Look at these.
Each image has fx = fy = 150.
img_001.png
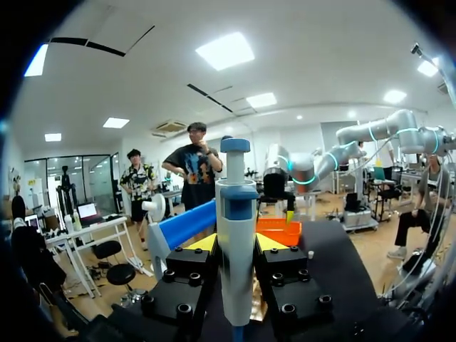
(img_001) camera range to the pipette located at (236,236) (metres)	0.09
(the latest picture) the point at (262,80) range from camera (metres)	2.26
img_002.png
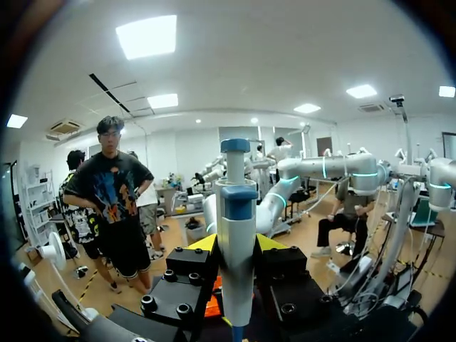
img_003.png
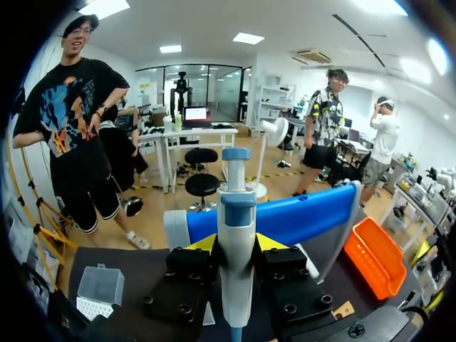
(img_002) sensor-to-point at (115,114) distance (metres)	2.39
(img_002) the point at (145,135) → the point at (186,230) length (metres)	3.82
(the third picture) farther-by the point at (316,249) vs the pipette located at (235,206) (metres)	0.30
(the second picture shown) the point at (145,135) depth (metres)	4.41
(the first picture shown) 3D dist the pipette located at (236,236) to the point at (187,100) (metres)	3.21
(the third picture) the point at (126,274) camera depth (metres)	0.26
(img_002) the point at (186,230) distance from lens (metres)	2.38
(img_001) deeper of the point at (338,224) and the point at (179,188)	point at (179,188)
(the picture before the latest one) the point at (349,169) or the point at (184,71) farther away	point at (184,71)
